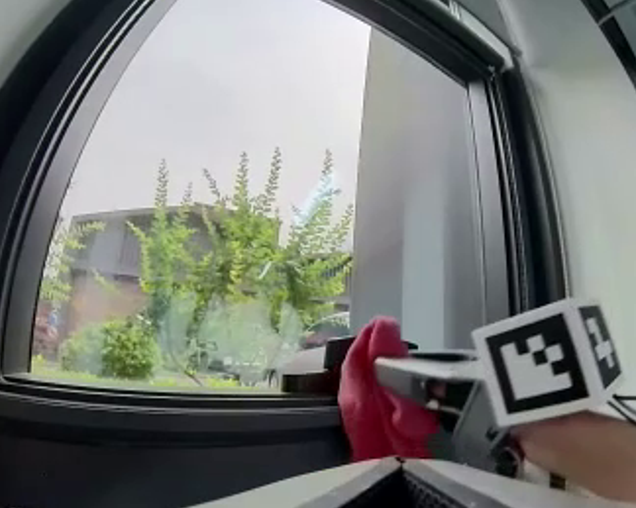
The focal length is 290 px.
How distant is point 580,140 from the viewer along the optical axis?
1.443 feet

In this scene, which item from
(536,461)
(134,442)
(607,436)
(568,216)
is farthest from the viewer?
(568,216)

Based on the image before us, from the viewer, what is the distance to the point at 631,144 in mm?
342

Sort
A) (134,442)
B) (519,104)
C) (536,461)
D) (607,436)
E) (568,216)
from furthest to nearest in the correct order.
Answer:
(519,104) → (568,216) → (134,442) → (536,461) → (607,436)

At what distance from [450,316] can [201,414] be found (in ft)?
1.89

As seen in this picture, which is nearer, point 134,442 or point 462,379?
point 462,379

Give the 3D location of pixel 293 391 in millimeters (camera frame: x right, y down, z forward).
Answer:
(-30, 139, 288)

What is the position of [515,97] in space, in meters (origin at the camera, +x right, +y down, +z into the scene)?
(0.436, -0.397, 0.578)

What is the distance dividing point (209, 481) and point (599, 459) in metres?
0.30

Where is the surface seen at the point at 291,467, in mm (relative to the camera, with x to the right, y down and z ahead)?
(-33, 190, 230)

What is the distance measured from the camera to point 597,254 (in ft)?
1.22

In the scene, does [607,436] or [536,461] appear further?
[536,461]

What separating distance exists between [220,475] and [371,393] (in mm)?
152

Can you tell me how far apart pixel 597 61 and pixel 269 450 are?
884mm

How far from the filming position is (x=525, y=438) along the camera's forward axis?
13.9 cm

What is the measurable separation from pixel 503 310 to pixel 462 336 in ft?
0.51

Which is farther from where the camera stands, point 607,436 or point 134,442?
point 134,442

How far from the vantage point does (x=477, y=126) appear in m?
0.62

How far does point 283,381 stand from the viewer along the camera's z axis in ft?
0.98

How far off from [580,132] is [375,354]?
607 millimetres

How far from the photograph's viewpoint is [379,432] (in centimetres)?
23.1

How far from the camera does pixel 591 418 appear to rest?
115 mm

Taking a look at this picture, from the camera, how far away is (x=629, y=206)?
1.093ft
